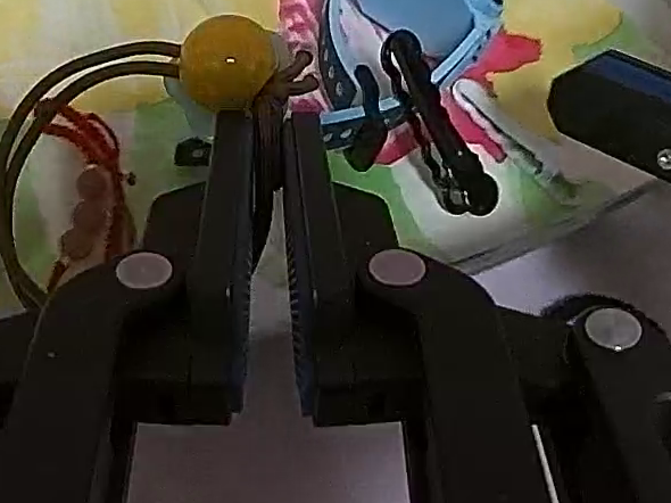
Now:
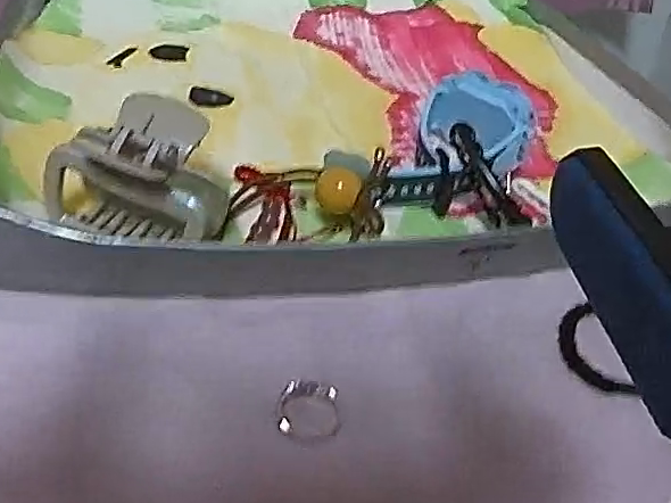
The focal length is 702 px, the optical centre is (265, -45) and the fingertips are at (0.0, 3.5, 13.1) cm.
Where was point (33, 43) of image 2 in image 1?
out of view
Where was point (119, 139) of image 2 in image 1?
out of view
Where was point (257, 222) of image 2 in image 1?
[71, 205]
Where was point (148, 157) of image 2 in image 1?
out of view
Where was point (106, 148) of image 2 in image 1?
out of view
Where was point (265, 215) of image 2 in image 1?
[81, 201]
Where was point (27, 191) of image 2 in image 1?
out of view
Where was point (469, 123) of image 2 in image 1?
[410, 26]
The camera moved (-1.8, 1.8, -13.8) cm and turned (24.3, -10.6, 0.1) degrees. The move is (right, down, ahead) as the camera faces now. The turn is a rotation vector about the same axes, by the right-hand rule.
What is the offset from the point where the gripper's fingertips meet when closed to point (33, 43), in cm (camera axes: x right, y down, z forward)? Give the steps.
In image 1: out of view, so can't triangulate
Depth by eye ≈ 35.4 cm
Right of the camera ≈ -12.2 cm
Down from the camera ≈ 4.7 cm
From the fingertips = (right, down, depth) - fingertips = (-12.2, 4.7, 35.4) - (0.0, 3.5, 13.1) = (-12.2, 1.2, 22.3) cm
Is that point where the fingertips would close? no
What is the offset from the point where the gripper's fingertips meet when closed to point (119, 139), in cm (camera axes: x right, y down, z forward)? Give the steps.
In image 1: out of view, so can't triangulate
Depth by eye ≈ 22.7 cm
Right of the camera ≈ -4.9 cm
Down from the camera ≈ 6.2 cm
From the fingertips = (right, down, depth) - fingertips = (-4.9, 6.2, 22.7) - (0.0, 3.5, 13.1) = (-4.9, 2.7, 9.6) cm
Is that point where the fingertips would close? no
